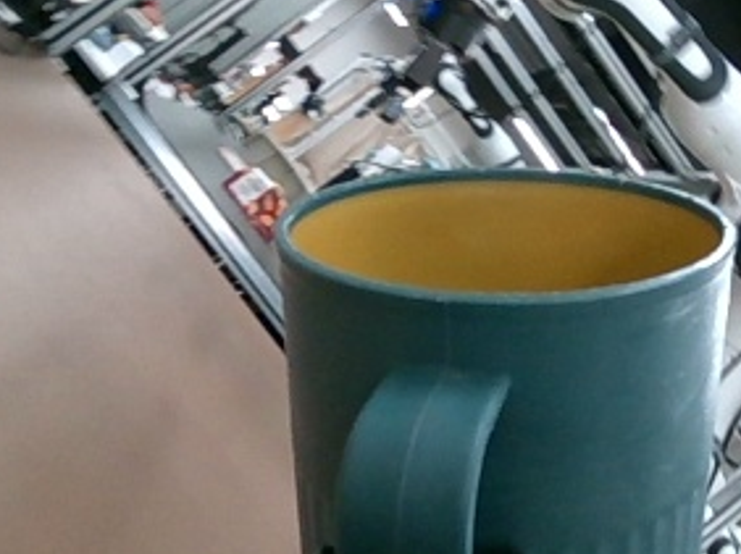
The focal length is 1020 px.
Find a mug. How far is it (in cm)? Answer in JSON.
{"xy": [503, 334], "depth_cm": 13.9}
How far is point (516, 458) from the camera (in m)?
0.142
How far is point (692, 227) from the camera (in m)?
0.185
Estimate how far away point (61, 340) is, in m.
0.875
